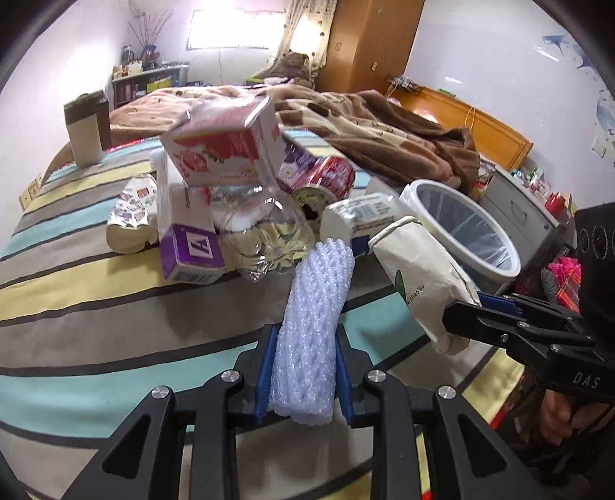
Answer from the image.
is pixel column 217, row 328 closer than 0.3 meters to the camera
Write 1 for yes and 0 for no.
1

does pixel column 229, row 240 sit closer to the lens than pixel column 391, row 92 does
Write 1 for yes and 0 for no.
1

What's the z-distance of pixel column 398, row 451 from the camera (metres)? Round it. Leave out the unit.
0.04

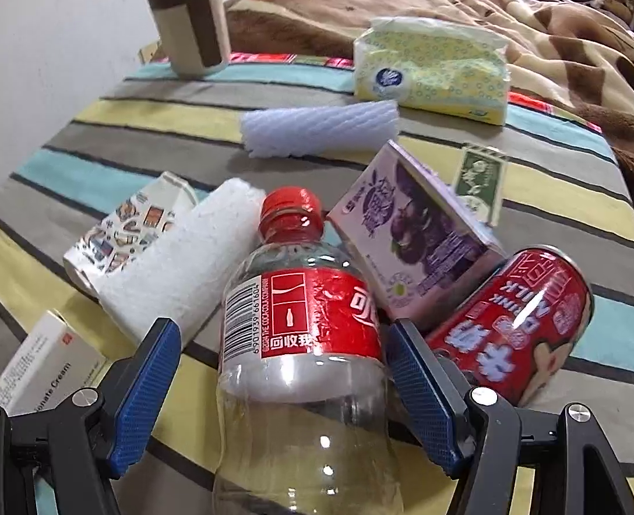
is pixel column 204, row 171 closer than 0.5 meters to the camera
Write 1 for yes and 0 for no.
1

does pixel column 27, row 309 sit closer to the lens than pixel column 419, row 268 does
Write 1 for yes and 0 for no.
0

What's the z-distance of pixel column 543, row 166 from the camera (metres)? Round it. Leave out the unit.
0.23

